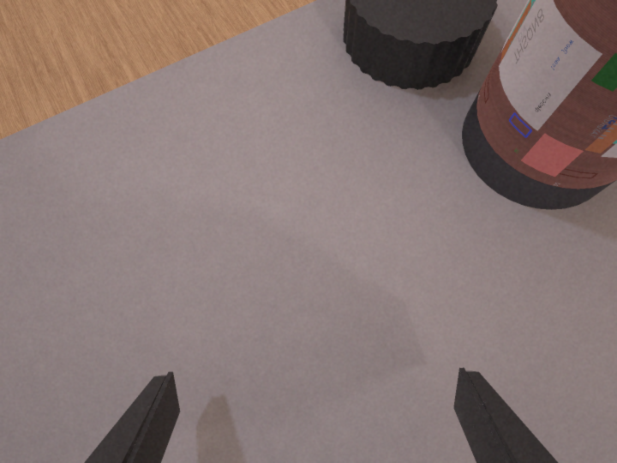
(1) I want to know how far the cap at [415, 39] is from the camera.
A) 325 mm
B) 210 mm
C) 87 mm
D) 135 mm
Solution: D)
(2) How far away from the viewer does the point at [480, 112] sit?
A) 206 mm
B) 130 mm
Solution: B)
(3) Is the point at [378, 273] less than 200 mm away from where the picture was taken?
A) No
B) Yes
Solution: B)
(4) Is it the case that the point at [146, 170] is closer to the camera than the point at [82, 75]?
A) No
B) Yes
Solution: B)
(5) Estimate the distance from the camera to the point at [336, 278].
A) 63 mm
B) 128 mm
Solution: B)
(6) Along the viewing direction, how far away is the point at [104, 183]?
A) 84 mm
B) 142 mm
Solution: B)
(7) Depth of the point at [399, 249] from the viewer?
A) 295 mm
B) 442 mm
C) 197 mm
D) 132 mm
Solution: D)
